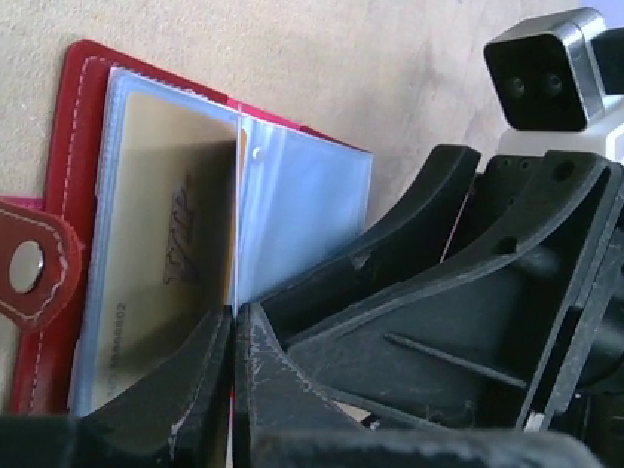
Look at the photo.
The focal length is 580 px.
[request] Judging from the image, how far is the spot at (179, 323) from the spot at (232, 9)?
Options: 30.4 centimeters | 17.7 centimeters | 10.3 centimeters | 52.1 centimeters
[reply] 10.3 centimeters
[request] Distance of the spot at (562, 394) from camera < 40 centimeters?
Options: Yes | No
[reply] Yes
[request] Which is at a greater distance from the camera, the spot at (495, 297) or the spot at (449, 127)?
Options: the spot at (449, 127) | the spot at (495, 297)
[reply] the spot at (449, 127)
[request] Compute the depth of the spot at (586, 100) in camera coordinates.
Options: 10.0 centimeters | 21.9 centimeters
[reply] 21.9 centimeters
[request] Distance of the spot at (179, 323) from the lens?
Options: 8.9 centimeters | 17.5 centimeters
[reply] 17.5 centimeters
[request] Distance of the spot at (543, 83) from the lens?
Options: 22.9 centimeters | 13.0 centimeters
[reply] 22.9 centimeters
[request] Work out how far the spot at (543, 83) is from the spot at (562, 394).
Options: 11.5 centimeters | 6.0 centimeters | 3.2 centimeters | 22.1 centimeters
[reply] 11.5 centimeters
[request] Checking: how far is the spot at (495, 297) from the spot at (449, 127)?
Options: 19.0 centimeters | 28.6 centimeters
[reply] 19.0 centimeters
